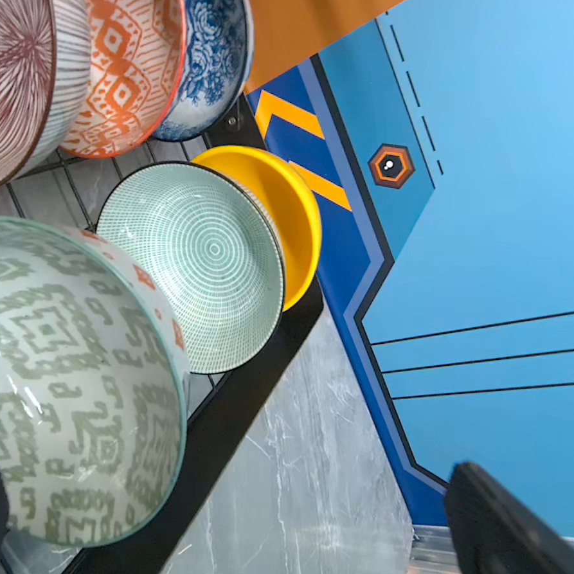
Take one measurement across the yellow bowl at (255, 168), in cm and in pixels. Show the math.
Actual span ≈ 9.0 cm
Edges: (234, 146), (313, 275)
Span in the image = √((313 - 234)² + (275 - 146)²) = 151 px
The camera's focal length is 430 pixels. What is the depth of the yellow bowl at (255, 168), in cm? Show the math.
Depth = focal length · actual span / span in the image = 430 · 9.0 / 151 = 25.6 cm
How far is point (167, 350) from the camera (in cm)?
13.3
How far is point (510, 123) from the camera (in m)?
0.399
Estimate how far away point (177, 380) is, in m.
0.136
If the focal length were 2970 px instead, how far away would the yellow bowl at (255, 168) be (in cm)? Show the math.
Depth = focal length · actual span / span in the image = 2970 · 9.0 / 151 = 177.0 cm
